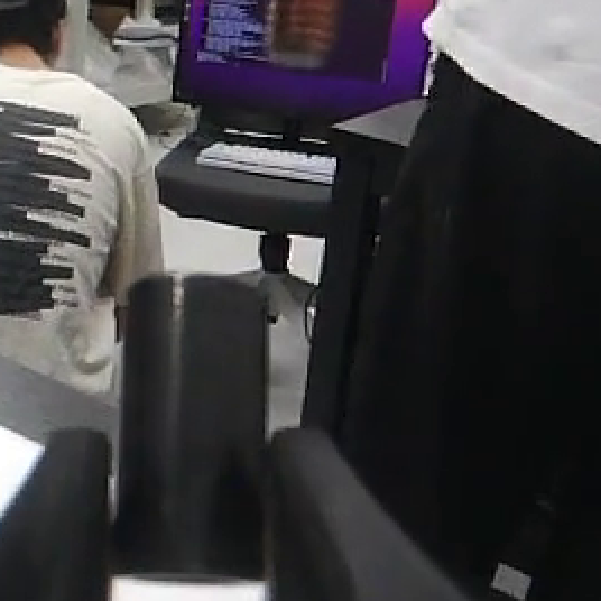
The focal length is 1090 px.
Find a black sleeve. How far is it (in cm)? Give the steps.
Location: (193, 377)
Edges: (187, 581), (195, 274)
Span in the image = sqrt((195 - 187)^2 + (581 - 274)^2) = 307 px
True span ≈ 3.2 cm
Depth = focal length * true span / span in the image = 1090 * 3.2 / 307 = 11.4 cm
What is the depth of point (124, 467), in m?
0.115
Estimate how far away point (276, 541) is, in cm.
10.6
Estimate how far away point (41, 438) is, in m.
0.613
